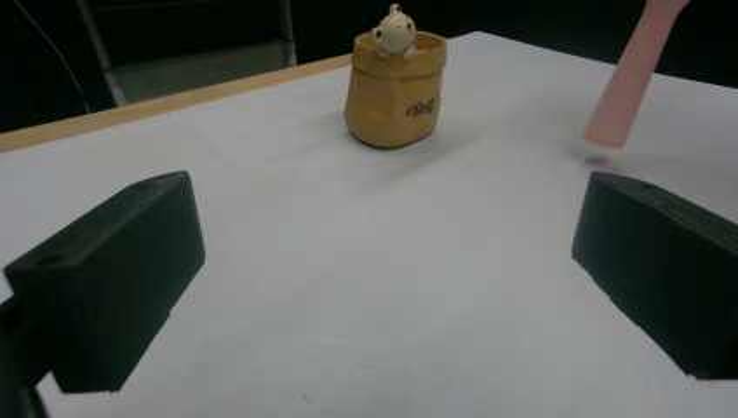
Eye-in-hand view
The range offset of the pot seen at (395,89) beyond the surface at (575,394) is 13 cm.
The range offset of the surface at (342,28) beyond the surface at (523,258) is 173 cm.
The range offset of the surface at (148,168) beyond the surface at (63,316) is 23 cm.
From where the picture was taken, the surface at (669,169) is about 30 cm away.
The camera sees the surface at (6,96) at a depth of 123 cm.
